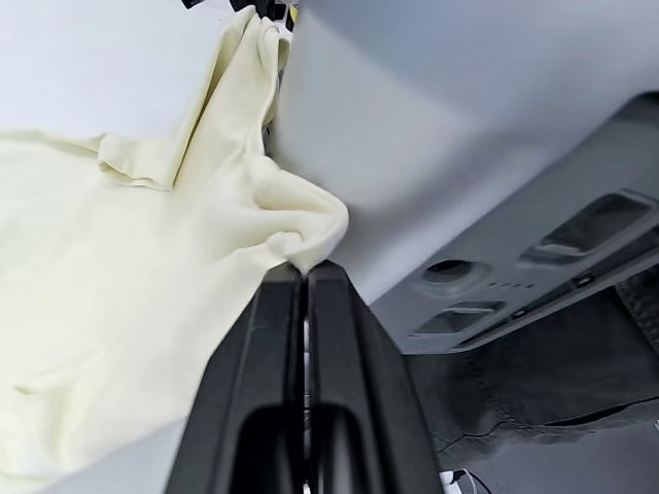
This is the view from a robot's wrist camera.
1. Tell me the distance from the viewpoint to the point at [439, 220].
About 0.085 meters
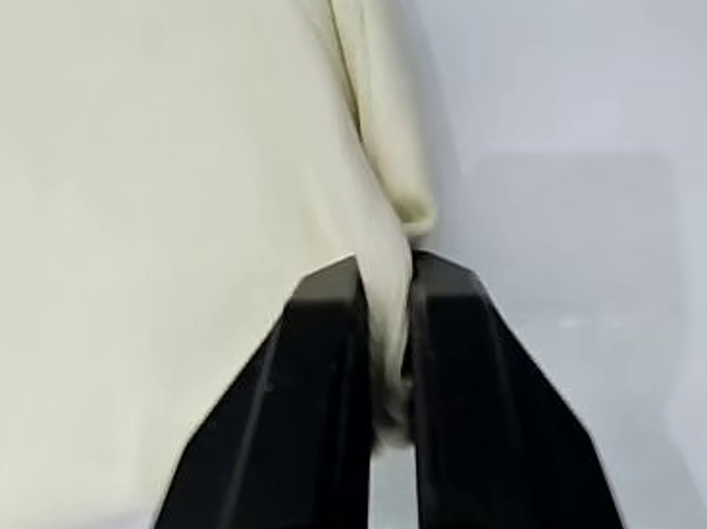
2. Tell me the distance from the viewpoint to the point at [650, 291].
About 0.110 meters
